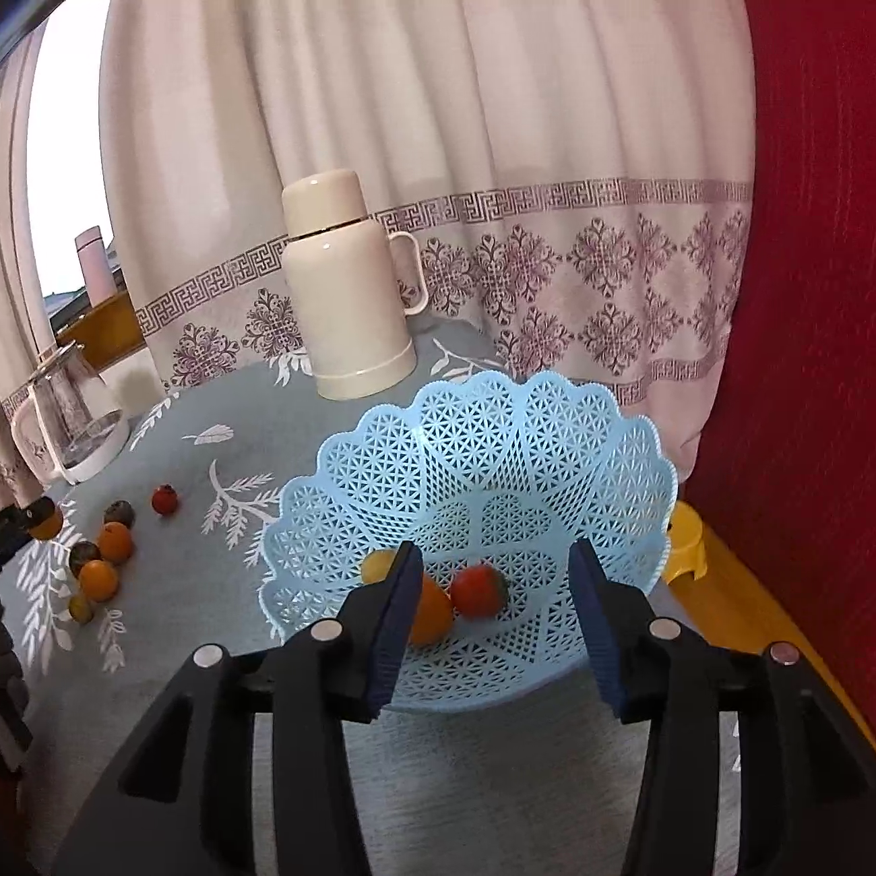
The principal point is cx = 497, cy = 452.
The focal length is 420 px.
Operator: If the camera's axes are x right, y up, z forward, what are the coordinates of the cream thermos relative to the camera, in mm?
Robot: -147, 155, 379
